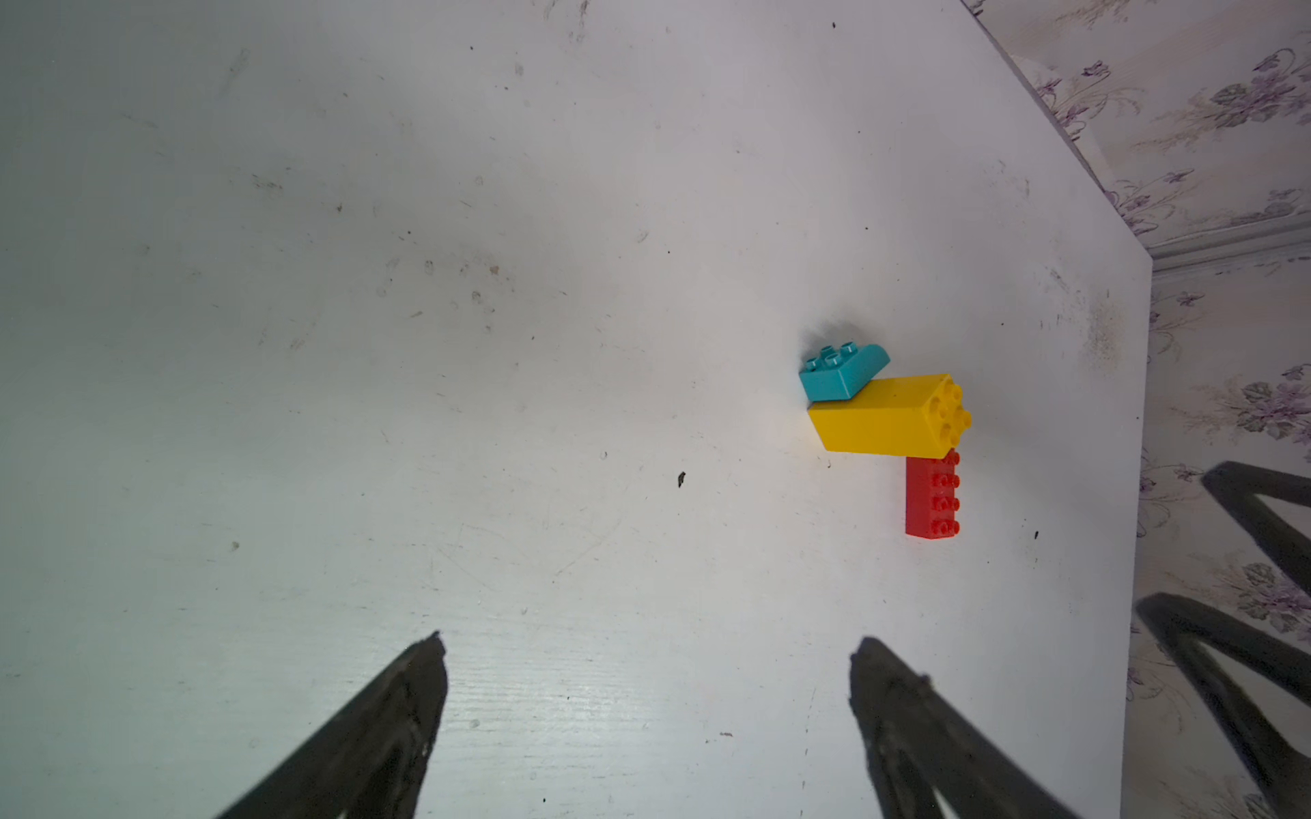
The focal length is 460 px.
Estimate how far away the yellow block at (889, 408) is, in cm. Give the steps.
Physical span: about 4.2 cm
Edges: (887, 379), (893, 455)
Span in pixels = sqrt((893 - 887)^2 + (455 - 379)^2) = 76 px
Distance = focal length * physical span / span in pixels = 460 * 4.2 / 76 = 25.4 cm
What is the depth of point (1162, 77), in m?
0.49
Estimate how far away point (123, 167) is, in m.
0.16
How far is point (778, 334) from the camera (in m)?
0.30
